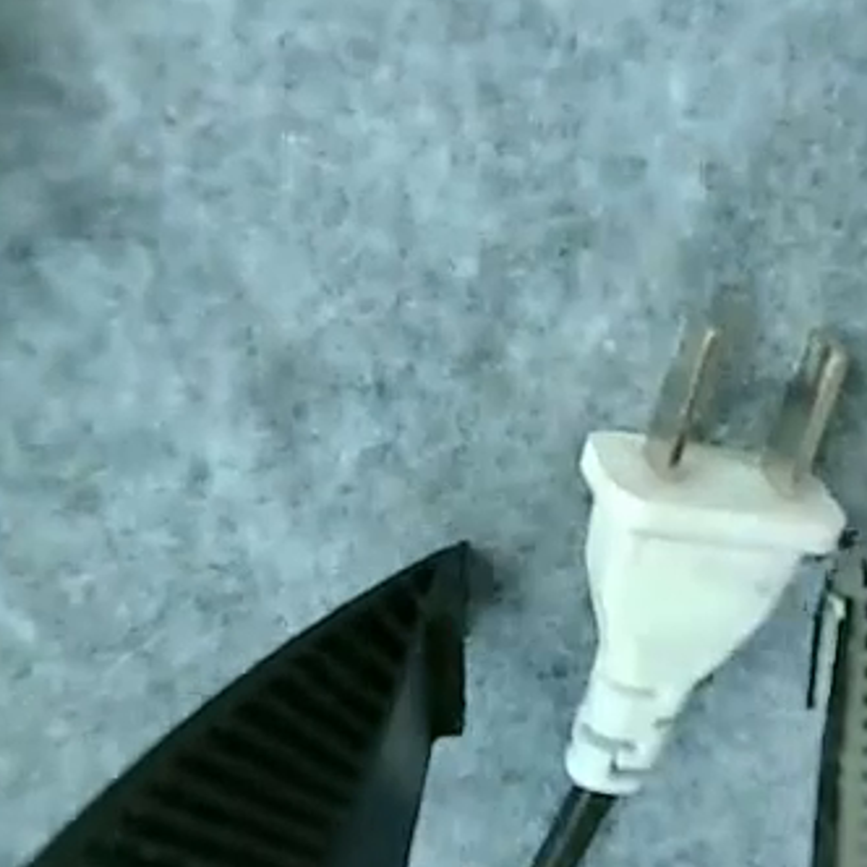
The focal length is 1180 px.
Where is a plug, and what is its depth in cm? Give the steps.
Pixel: (701, 531)
Edges: (587, 556), (801, 566)
Apparent span = √((801 − 587)² + (566 − 556)²) = 214 px
True span ≈ 2.1 cm
Depth = focal length × true span ÷ apparent span = 1180 × 2.1 ÷ 214 = 11.6 cm
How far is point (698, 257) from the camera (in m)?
0.109
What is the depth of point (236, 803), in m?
0.091
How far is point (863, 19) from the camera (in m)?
0.100
